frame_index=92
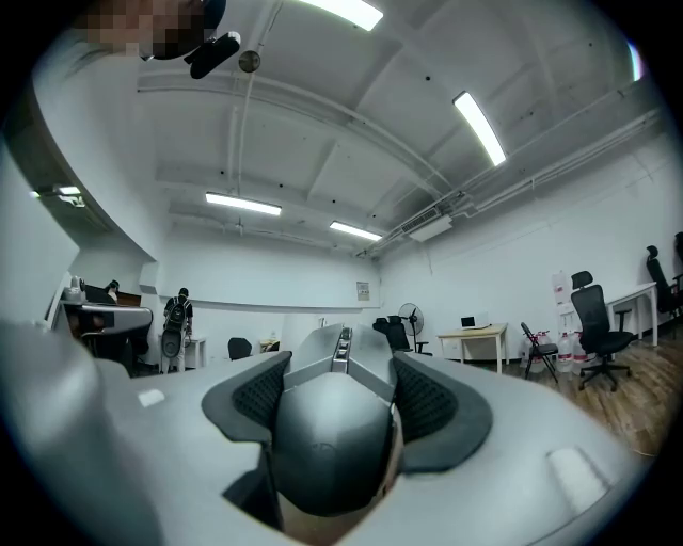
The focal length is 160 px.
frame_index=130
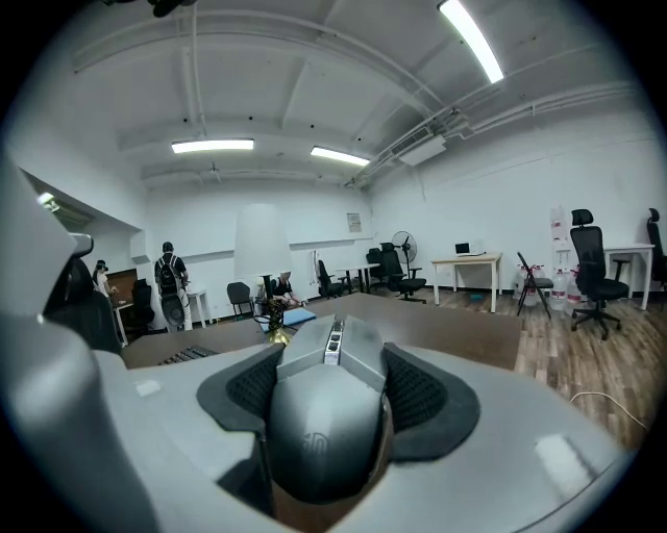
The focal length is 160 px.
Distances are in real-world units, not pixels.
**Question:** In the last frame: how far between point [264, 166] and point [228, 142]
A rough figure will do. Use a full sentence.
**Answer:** The 3D distance between point [264, 166] and point [228, 142] comes to 1.4 metres.

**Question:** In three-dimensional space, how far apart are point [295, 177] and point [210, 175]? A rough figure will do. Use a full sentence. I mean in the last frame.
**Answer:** Measured point to point, point [295, 177] and point [210, 175] are 2.1 metres apart.

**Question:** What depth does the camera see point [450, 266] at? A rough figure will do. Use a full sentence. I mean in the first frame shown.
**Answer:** The range from the camera to point [450, 266] is 3.5 metres.

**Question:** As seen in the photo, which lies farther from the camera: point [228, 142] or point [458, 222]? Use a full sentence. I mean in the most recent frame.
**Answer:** Of point [228, 142] and point [458, 222], the one with the larger depth is point [458, 222].

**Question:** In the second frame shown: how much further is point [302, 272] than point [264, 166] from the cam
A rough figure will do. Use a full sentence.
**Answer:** How much farther point [302, 272] is than point [264, 166] from the camera: 1.1 metres.

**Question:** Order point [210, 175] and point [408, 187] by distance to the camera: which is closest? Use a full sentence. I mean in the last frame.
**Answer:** In the comparison between point [210, 175] and point [408, 187], the closer to the camera is point [210, 175].

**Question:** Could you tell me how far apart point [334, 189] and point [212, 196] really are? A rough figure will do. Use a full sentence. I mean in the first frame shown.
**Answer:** The straight-line distance between point [334, 189] and point [212, 196] is 2.3 metres.

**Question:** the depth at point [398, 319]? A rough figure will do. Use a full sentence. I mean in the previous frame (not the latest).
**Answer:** The distance from the camera to point [398, 319] comes out to 3.2 metres.

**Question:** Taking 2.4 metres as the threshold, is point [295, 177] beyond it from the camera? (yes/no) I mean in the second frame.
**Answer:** Yes

